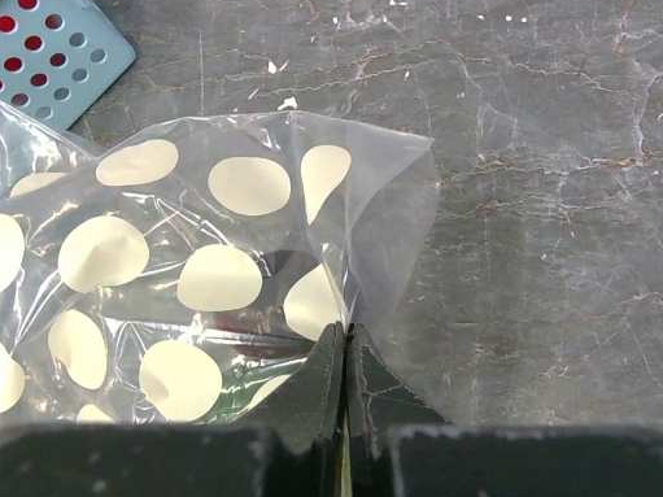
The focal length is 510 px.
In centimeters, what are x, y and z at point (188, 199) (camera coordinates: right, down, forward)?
(-4.9, -1.7, 17.7)

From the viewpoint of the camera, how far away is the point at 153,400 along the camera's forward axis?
0.16 metres

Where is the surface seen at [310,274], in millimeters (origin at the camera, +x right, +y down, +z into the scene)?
(-7, 9, 166)

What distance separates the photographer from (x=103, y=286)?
170mm

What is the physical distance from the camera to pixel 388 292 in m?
0.24

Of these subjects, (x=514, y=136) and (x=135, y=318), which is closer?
(x=135, y=318)

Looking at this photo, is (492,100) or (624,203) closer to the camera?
(624,203)

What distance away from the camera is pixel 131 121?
0.30 m

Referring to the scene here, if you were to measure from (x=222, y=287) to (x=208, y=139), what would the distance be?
0.06 meters

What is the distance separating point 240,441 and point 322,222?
145mm

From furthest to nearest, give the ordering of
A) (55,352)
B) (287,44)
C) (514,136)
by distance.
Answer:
1. (287,44)
2. (514,136)
3. (55,352)

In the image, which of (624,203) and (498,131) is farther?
(498,131)

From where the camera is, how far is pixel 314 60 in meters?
0.28

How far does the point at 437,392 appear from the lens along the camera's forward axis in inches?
8.73

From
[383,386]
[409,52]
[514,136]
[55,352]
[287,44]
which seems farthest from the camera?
[287,44]

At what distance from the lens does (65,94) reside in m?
0.29

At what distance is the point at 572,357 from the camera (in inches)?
8.23

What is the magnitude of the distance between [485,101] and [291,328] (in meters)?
0.15

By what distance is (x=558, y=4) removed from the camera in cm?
24.4

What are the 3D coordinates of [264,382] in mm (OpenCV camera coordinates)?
(-22, 43, 162)

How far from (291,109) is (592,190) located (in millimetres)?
154

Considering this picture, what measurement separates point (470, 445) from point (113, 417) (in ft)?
0.53

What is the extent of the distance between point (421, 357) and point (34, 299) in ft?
0.50
